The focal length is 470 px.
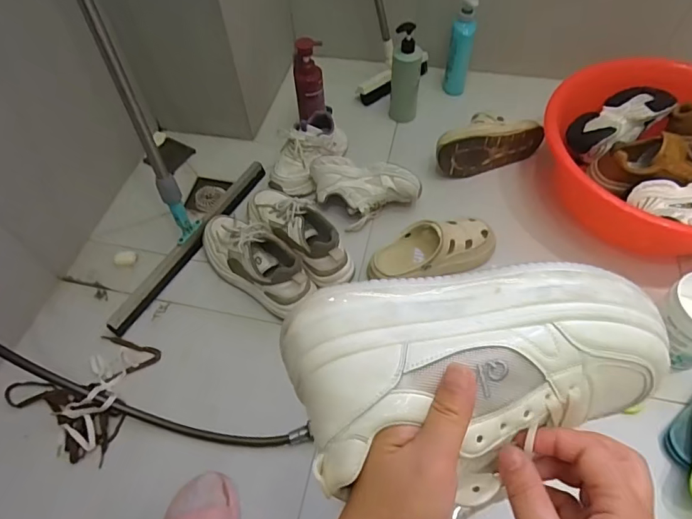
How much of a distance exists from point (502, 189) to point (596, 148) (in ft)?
0.706

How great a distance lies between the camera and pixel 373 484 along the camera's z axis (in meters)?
0.226

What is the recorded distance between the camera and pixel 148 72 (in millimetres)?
1062

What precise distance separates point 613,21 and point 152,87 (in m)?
1.737

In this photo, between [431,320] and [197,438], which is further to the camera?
[197,438]

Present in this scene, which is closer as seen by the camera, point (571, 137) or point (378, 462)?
point (378, 462)

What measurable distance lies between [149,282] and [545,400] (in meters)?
0.808

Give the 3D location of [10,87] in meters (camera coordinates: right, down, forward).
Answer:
(-0.596, -0.307, 0.828)

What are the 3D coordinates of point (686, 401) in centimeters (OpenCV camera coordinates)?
(56.9, 23.7, 77.8)

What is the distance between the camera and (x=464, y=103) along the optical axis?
3.948 ft

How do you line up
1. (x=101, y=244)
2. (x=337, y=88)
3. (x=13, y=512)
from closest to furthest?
1. (x=13, y=512)
2. (x=101, y=244)
3. (x=337, y=88)

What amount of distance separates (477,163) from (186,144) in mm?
702

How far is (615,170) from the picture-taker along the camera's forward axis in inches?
38.70

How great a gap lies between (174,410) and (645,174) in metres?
0.997

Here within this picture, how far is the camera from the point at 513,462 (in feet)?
0.860

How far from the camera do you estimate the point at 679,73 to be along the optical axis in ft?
3.204

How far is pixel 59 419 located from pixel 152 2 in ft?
2.639

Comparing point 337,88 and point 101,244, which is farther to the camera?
point 337,88

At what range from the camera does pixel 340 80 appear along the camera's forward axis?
50.40 inches

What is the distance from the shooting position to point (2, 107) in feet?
2.685

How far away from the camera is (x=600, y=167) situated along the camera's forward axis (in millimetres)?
1009

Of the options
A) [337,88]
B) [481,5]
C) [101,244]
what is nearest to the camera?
[101,244]

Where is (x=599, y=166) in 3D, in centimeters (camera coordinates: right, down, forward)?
(54.9, -20.1, 101.0)
